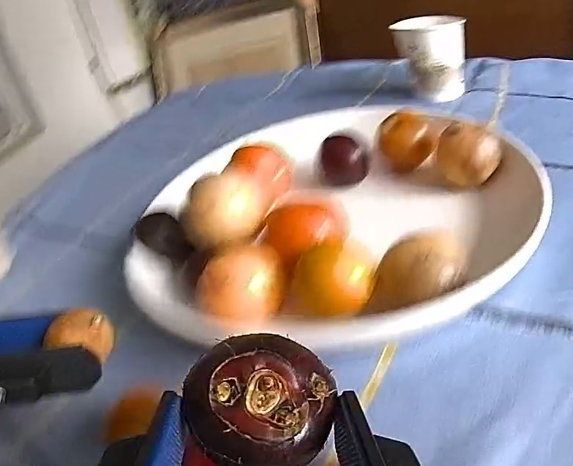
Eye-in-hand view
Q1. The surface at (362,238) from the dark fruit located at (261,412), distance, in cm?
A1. Approx. 17.8 cm

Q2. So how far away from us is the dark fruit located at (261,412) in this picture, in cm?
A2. Approx. 10.4 cm

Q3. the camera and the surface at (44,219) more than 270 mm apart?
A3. Yes

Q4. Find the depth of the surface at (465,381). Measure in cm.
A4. Approx. 17.5 cm

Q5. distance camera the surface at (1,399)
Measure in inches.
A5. Approx. 4.5 in

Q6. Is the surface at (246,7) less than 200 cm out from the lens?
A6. Yes

